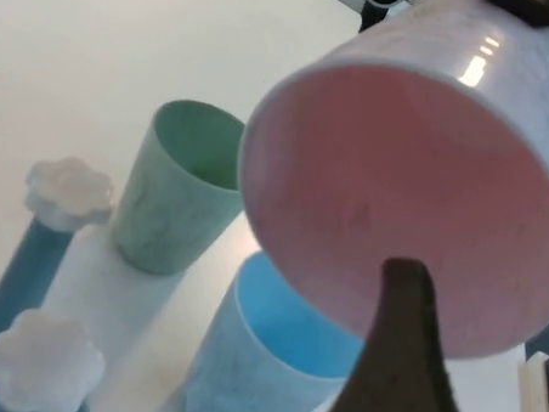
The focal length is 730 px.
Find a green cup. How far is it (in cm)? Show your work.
Pixel: (181, 199)
Edges: (155, 274), (217, 108)
Apparent size = √((217 − 155)² + (274 − 108)²) = 177 px
Real size ≈ 11.1 cm
Distance = focal length × real size ÷ apparent size = 730 × 11.1 ÷ 177 = 45.8 cm
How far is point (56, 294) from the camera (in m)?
0.43
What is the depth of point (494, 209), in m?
0.17
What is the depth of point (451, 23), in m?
0.17
